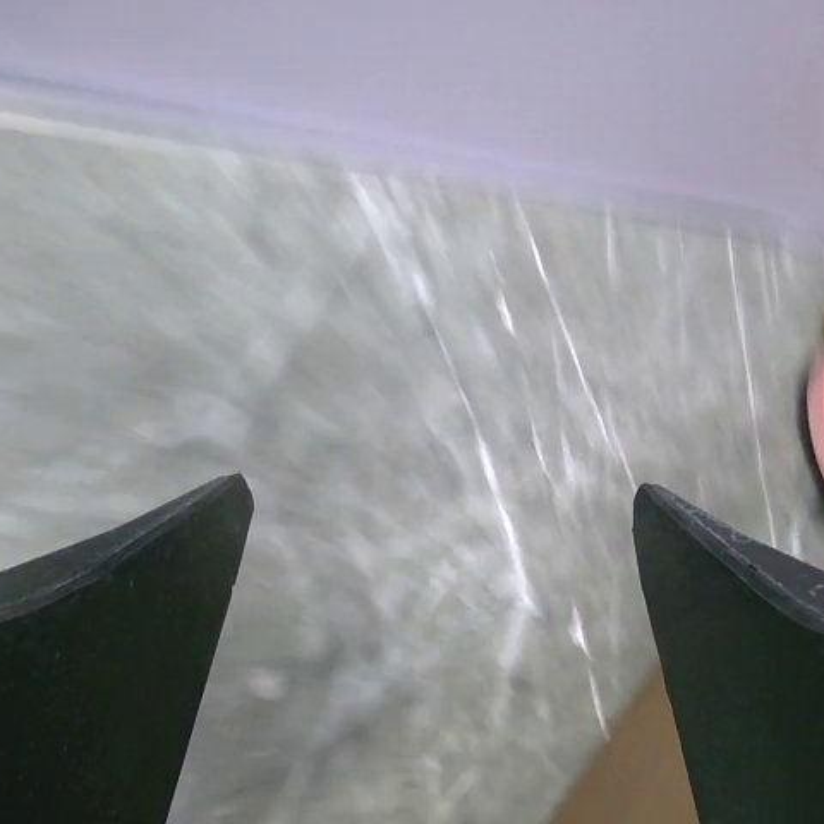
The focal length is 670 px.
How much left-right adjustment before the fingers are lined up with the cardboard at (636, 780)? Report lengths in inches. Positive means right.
3.6
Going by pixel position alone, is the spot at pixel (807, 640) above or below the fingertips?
below
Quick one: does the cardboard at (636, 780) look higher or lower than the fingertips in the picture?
lower
